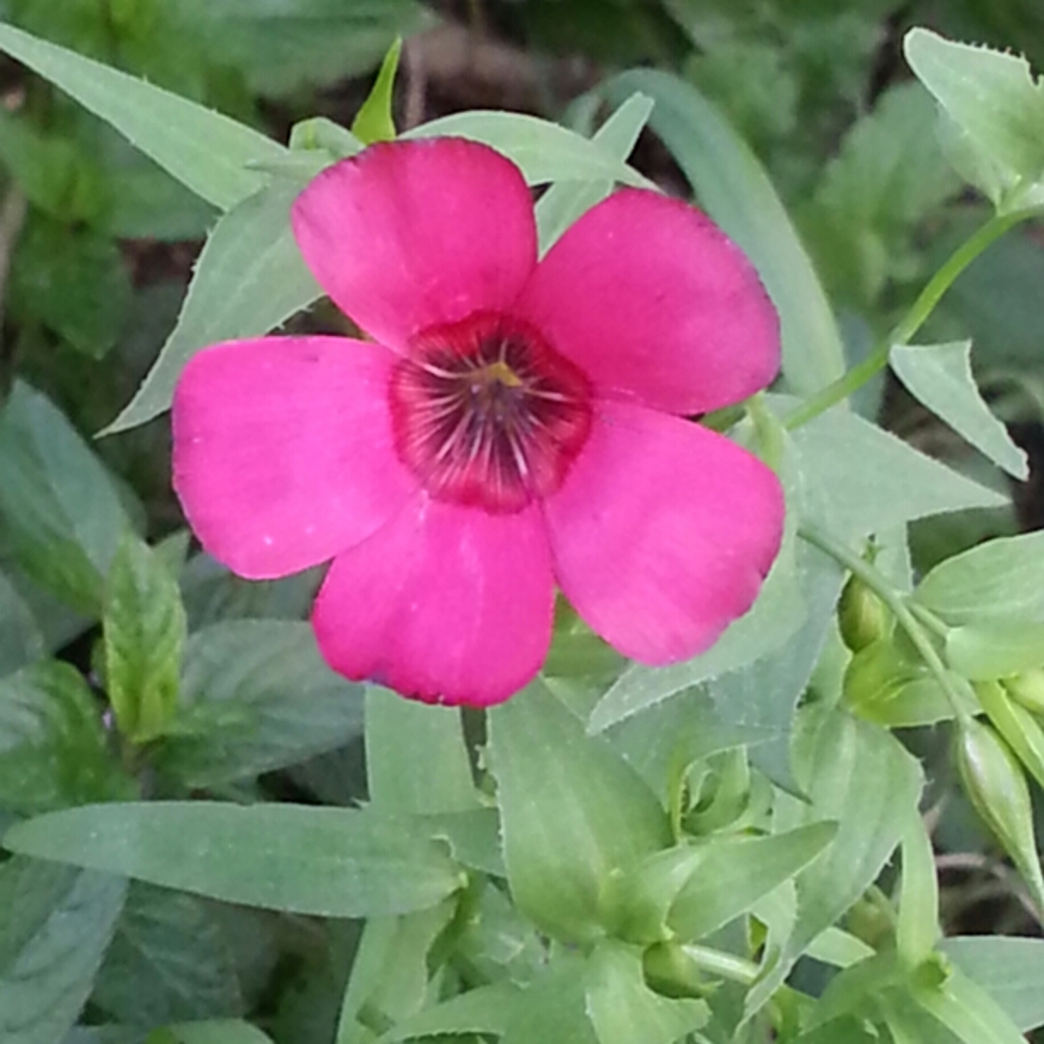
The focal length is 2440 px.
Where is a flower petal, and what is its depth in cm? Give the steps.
Position in the image: (662, 533)
Edges: (659, 413), (666, 662)
Apparent size = √((666 - 659)² + (662 - 413)²) = 249 px
Actual size ≈ 1.4 cm
Distance from the camera = focal length · actual size / apparent size = 2440 · 1.4 / 249 = 13.7 cm
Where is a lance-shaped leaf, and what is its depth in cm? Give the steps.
Position in the image: (860, 811)
Edges: (758, 1009), (870, 725)
Apparent size = √((870 - 758)² + (1009 - 725)²) = 305 px
Actual size ≈ 1.9 cm
Distance from the camera = focal length · actual size / apparent size = 2440 · 1.9 / 305 = 15.2 cm
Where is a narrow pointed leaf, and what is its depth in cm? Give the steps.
Position in the image: (232, 292)
Edges: (113, 432), (302, 185)
Apparent size = √((302 - 113)² + (432 - 185)²) = 311 px
Actual size ≈ 1.8 cm
Distance from the camera = focal length · actual size / apparent size = 2440 · 1.8 / 311 = 14.1 cm
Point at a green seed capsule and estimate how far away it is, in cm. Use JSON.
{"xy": [862, 616], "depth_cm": 16.1}
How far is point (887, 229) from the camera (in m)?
0.230
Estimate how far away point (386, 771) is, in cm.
16.3
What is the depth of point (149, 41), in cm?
19.5
